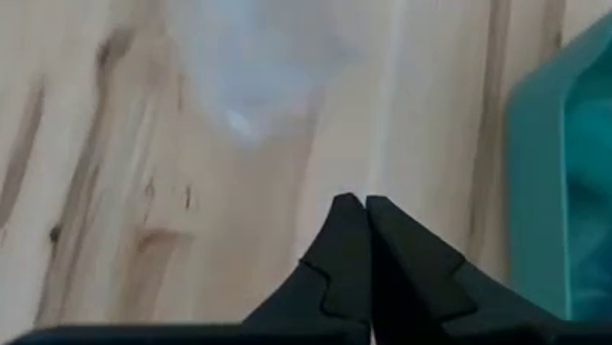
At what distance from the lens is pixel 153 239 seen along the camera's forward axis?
292mm

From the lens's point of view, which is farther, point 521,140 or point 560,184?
point 521,140

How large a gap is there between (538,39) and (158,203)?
11.28 inches

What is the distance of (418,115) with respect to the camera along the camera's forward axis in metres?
0.332

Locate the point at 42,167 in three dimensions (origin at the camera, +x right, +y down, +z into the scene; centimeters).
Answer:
(-14.8, -0.3, 28.4)

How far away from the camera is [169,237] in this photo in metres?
0.294

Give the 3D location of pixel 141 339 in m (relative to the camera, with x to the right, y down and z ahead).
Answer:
(-0.012, 0.012, 0.036)

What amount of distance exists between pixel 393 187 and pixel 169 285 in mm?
148

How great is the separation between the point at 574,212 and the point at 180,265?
252 mm

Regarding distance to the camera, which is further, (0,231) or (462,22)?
(462,22)

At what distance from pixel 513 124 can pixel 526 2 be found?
0.103 m

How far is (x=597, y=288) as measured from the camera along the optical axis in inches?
12.39

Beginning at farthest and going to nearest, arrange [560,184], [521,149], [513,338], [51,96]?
[521,149]
[51,96]
[560,184]
[513,338]

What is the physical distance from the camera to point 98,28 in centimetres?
29.6

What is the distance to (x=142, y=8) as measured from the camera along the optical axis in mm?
303

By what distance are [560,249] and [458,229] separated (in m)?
0.073

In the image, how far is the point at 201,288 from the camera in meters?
0.295

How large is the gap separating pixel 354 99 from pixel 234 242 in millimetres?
117

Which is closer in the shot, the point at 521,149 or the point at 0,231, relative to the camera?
the point at 0,231

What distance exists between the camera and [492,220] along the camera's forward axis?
0.335 m

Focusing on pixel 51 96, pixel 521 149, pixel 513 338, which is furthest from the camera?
pixel 521 149

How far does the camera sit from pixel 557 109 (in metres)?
0.271

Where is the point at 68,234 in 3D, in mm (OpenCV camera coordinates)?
(-132, 34, 284)
